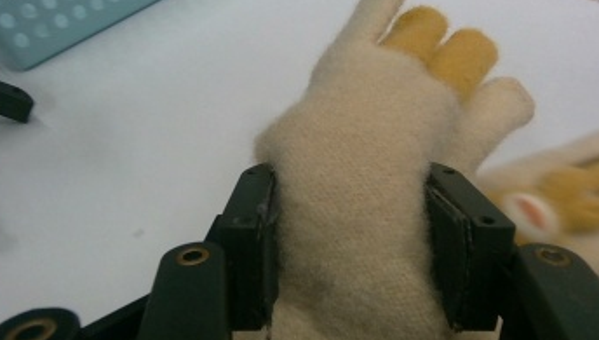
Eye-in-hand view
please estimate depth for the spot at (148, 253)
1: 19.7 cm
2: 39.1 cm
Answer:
1
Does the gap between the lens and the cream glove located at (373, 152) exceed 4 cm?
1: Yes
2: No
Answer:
1
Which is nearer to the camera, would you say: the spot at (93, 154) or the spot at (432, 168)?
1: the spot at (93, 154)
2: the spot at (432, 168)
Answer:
2
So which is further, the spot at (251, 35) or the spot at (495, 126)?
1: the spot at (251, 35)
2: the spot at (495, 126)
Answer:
1
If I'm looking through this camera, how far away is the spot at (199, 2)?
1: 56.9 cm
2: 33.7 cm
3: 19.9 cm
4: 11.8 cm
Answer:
2
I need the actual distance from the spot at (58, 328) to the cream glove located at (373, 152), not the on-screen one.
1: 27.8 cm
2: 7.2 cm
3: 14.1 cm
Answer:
2
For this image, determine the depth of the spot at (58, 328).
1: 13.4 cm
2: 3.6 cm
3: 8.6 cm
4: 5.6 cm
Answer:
4
